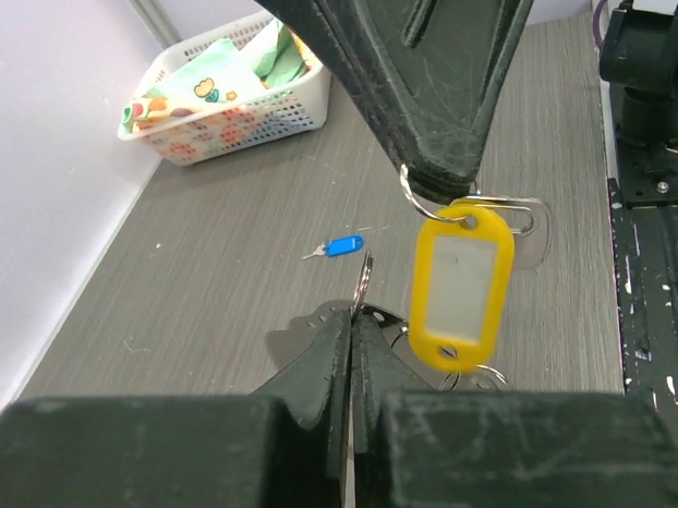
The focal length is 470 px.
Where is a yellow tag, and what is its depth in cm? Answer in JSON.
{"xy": [464, 251], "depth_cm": 10.6}
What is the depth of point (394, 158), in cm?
10.8
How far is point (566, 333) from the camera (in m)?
0.416
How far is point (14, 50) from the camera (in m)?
0.653
